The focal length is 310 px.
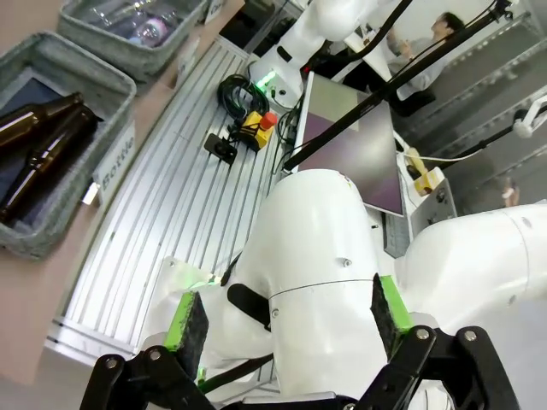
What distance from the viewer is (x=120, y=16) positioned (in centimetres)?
52.5

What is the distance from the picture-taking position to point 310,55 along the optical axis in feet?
2.898

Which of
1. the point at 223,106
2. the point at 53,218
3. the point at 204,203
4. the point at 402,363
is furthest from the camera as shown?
the point at 223,106

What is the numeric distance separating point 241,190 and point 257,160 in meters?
0.125

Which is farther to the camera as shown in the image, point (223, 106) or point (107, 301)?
point (223, 106)

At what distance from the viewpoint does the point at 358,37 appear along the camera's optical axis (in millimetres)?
1901

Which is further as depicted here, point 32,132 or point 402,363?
point 32,132

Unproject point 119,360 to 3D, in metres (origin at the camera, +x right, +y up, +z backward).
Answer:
(-0.053, -0.052, -0.088)

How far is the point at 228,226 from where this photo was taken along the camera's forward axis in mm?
681

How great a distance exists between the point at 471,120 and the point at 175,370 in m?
3.804

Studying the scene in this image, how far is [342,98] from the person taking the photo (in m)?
1.133

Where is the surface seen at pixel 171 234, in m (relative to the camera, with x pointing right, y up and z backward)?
(-0.200, -0.048, -0.581)

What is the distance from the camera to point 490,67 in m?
2.703

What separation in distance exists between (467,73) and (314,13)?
329.9 centimetres

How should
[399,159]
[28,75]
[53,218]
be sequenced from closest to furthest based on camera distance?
[53,218] → [28,75] → [399,159]

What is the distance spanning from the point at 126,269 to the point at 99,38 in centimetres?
39.5

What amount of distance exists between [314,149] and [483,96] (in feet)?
10.974

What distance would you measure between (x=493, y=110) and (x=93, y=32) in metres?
3.671

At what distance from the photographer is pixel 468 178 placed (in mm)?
2971

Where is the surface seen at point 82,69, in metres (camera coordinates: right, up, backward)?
(-0.295, 0.216, -0.380)

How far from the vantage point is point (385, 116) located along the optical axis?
3.771 ft

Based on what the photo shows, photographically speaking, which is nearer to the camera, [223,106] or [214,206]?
[214,206]

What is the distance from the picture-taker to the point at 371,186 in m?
0.884
